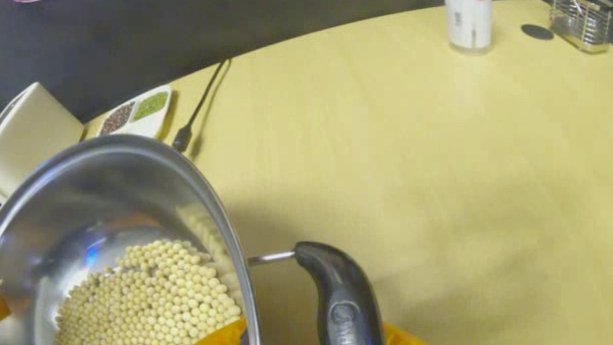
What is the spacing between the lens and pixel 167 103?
0.45 meters

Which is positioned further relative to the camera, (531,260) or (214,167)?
(214,167)

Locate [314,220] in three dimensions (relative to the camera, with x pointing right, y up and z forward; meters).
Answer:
(0.007, -0.048, 0.284)

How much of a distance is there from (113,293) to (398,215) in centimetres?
24.5

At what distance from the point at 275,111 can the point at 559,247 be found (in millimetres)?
351

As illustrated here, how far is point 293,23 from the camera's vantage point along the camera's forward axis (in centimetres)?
48.3

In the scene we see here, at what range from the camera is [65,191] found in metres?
0.19

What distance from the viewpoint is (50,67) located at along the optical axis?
1.232 feet

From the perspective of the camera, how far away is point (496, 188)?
9.90 inches

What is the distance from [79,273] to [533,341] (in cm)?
37.2

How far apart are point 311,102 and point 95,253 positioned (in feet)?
0.99

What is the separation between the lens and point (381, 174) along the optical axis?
0.968 ft

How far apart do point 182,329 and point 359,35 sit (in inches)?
19.24

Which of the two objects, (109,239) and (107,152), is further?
(109,239)

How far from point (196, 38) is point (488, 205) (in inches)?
19.56

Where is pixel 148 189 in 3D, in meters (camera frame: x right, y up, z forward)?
(-0.102, -0.011, 0.191)

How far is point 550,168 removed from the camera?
244 mm

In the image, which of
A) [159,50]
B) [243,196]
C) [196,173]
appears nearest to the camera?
[196,173]

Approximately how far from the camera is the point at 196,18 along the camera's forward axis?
439 millimetres

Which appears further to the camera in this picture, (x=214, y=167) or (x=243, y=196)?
(x=214, y=167)

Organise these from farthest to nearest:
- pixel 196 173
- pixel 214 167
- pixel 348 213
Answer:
pixel 214 167 → pixel 348 213 → pixel 196 173

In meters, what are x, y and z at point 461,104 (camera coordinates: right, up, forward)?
(0.171, 0.087, 0.322)

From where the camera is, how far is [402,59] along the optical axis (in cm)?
39.7
